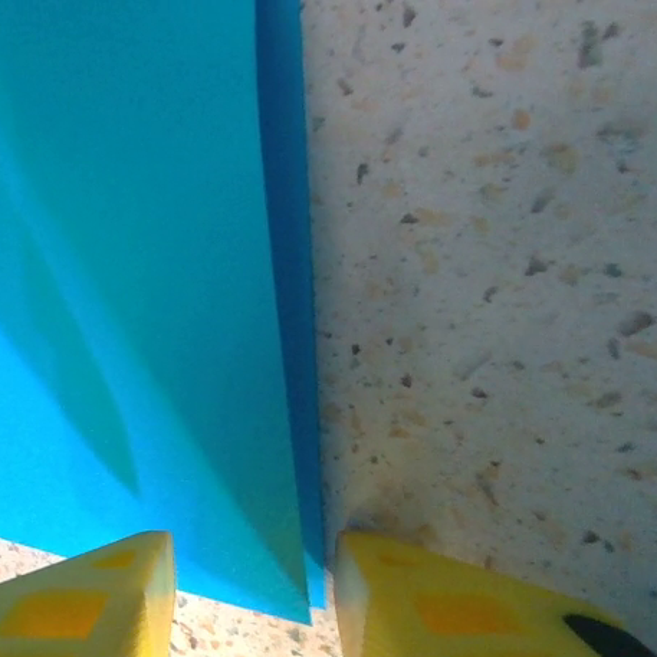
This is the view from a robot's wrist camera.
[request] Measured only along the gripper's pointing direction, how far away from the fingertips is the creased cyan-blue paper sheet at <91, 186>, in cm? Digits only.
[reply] 3.3
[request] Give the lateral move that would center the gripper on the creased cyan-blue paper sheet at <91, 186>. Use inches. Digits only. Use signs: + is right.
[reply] -1.1
